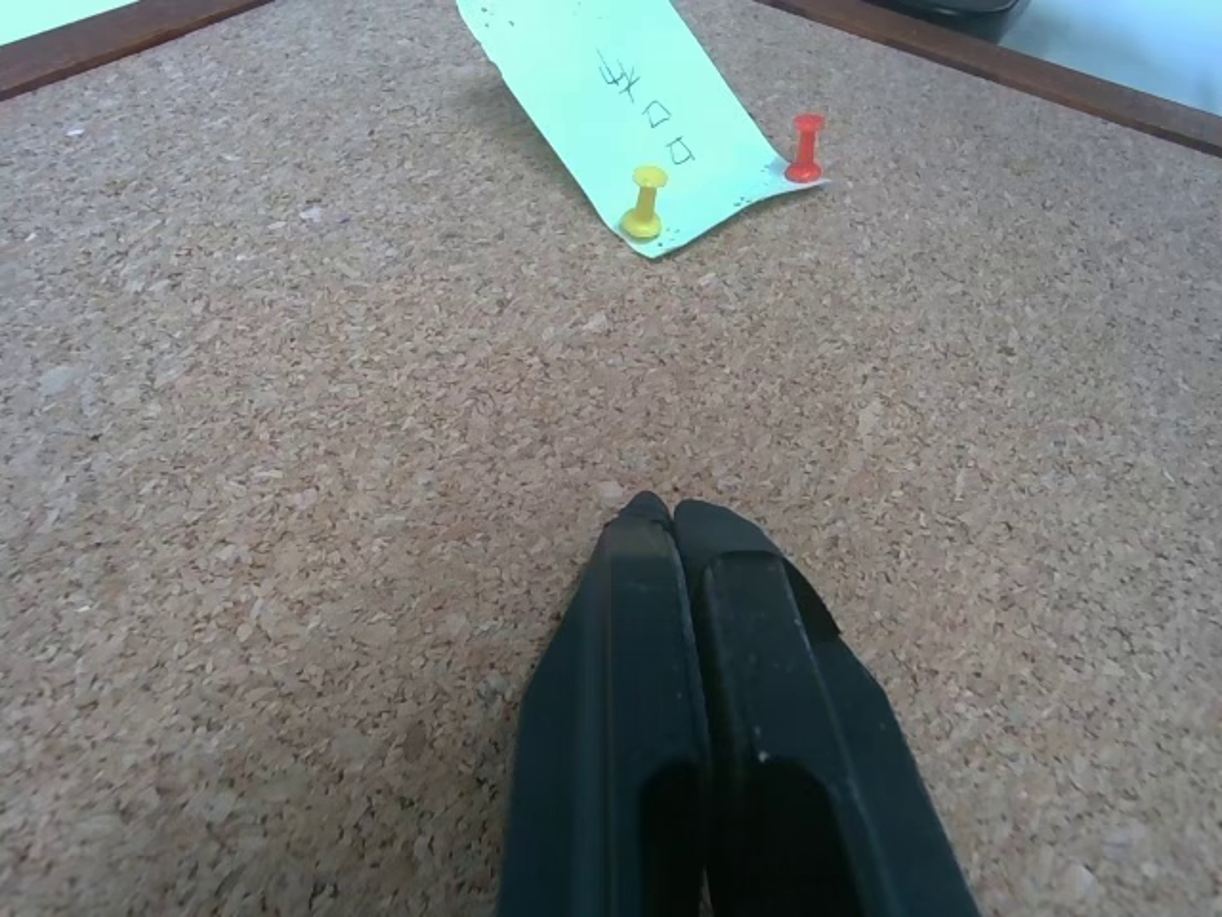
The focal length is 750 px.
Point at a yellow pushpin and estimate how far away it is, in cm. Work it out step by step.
Position in the image: (642, 224)
Edges: (639, 240), (648, 167)
Size in pixels = √((648 − 639)² + (240 − 167)²) = 74 px
True size ≈ 1.3 cm
Distance = focal length × true size / size in pixels = 750 × 1.3 / 74 = 13.2 cm
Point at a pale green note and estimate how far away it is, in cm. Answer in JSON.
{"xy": [613, 77], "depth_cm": 16.1}
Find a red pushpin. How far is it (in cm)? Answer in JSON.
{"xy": [804, 170], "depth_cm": 16.4}
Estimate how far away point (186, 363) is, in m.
0.118
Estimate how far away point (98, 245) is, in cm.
13.4
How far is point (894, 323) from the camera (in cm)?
13.9
